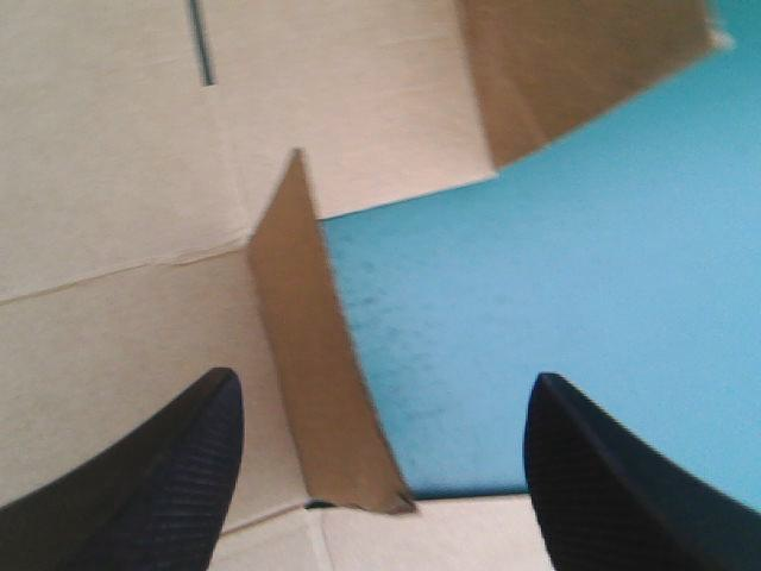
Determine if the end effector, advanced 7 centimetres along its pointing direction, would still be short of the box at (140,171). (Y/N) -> Y
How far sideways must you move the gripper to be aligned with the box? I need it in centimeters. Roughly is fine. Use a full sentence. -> The lateral move that lines the hand up with the box is 9 centimetres to the left.
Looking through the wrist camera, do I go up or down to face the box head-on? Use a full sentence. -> For the jaws to point directly at the box, the camera frame direction is up.
